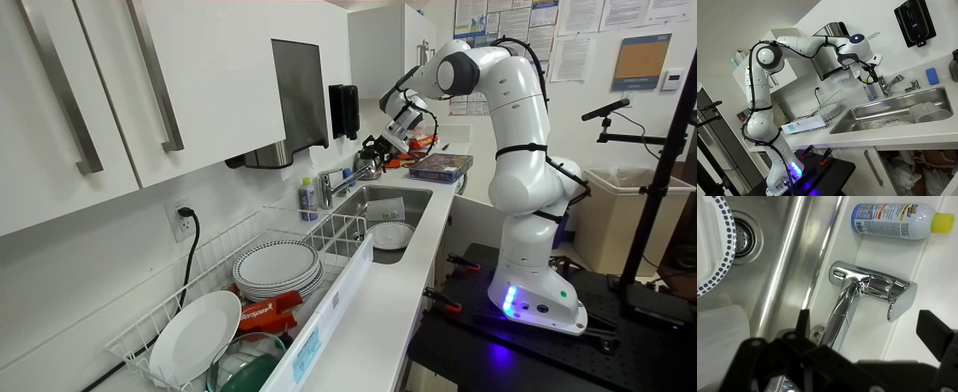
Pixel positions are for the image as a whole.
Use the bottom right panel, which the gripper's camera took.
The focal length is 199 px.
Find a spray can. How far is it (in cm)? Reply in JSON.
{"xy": [895, 220], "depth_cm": 37.9}
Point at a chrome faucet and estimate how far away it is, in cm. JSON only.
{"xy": [878, 284], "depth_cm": 38.3}
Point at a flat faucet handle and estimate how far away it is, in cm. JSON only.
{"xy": [903, 302], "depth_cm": 32.7}
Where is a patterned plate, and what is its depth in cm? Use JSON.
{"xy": [723, 264], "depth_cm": 42.0}
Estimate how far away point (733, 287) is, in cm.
46.0
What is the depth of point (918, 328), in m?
0.16
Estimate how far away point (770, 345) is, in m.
0.11
